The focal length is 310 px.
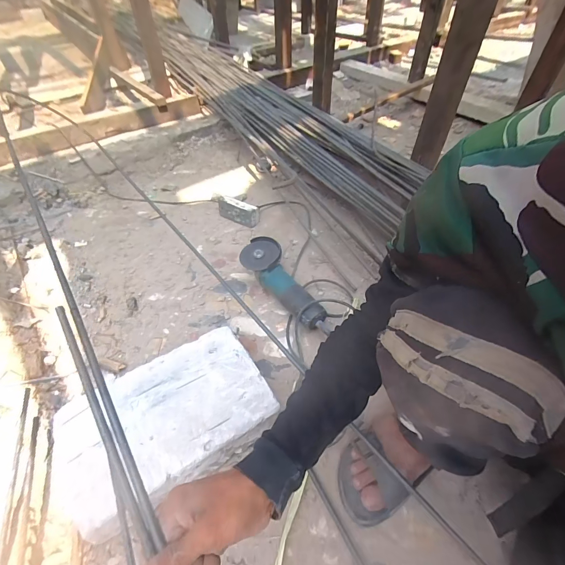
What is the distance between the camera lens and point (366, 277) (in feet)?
2.658

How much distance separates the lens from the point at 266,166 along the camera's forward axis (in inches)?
46.83

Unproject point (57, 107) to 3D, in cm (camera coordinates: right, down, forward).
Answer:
(-116.4, -90.2, 159.6)

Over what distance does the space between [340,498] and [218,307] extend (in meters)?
0.465

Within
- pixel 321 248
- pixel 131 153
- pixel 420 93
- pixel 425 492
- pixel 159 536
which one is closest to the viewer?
pixel 159 536

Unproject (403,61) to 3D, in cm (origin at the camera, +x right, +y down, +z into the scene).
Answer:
(72.2, -131.9, 184.4)

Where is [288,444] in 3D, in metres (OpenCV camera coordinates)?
(0.006, 0.165, 0.315)

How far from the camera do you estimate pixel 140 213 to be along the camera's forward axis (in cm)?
104.3

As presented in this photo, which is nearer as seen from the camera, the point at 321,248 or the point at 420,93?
the point at 321,248

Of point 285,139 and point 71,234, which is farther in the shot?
point 285,139

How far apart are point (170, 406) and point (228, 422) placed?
10.1 cm

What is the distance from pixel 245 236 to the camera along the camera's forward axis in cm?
94.2

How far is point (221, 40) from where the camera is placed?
1.994m

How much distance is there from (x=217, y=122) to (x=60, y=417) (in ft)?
4.277

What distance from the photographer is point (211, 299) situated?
778mm

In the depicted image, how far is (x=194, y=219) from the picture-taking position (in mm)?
1002

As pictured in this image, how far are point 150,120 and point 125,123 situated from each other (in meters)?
0.100

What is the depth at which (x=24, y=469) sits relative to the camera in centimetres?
50.4

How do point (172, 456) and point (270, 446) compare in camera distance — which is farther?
point (172, 456)

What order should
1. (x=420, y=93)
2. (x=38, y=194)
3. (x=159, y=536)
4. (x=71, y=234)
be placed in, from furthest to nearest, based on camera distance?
1. (x=420, y=93)
2. (x=38, y=194)
3. (x=71, y=234)
4. (x=159, y=536)

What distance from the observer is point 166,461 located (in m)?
0.447

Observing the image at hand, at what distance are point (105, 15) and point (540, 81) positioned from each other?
2.391 metres

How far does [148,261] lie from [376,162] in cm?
72.8
